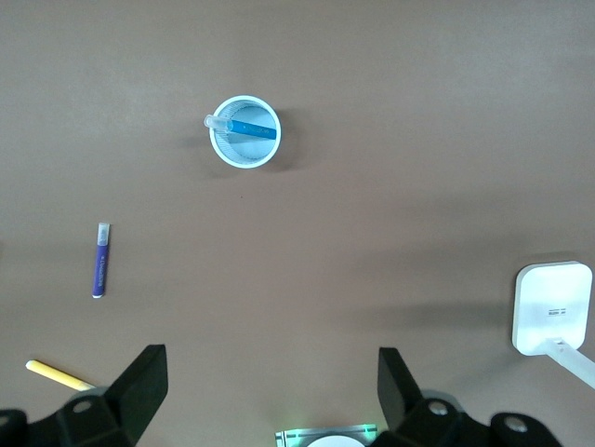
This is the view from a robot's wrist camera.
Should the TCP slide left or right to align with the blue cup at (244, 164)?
left
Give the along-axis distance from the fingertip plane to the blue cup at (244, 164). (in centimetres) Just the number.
31.8
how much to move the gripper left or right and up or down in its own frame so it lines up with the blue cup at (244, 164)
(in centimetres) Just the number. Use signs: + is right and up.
-5.7, 10.2
